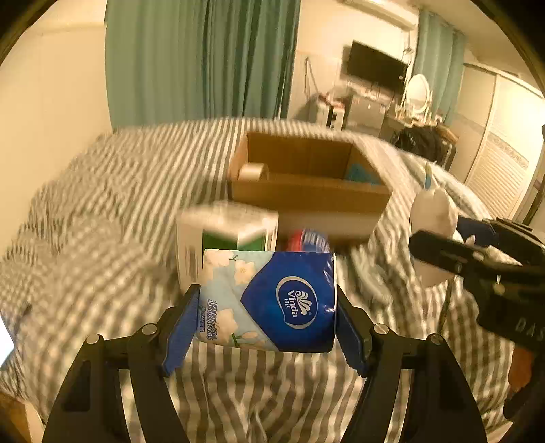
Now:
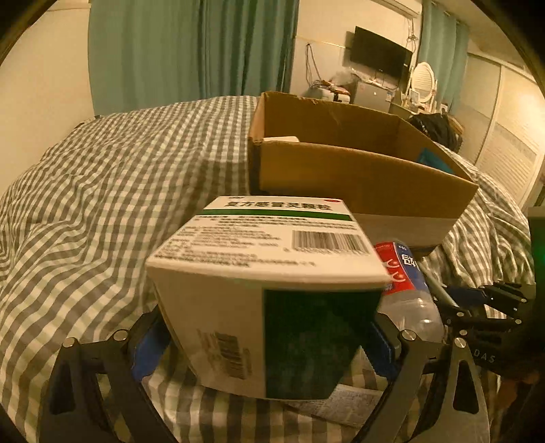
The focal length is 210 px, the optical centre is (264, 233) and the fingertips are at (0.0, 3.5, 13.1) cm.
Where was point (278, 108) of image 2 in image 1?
[256, 144]
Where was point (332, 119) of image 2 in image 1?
[298, 150]
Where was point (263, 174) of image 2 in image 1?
[234, 196]
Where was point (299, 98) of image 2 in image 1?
[274, 136]
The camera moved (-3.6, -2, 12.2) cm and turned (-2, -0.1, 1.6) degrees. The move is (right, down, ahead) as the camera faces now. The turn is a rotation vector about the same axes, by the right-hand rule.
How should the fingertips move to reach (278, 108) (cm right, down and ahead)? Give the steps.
In image 1: (256, 144)
Lens distortion: too large to triangulate
Depth ~ 24.4 cm
Right of the camera ~ 1.9 cm
Down from the camera ~ -16.6 cm
From the fingertips = (right, down, depth) - fingertips = (1.9, -16.6, 24.4) - (0.0, 3.5, 13.1) = (1.9, -20.1, 11.3) cm
Would closing now pinch that exact spot? no
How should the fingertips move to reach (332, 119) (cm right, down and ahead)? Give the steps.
In image 1: (298, 150)
Lens distortion: too large to triangulate
Depth ~ 25.3 cm
Right of the camera ~ 9.5 cm
Down from the camera ~ -16.0 cm
From the fingertips = (right, down, depth) - fingertips = (9.5, -16.0, 25.3) - (0.0, 3.5, 13.1) = (9.5, -19.5, 12.2) cm
Would closing now pinch that exact spot? no
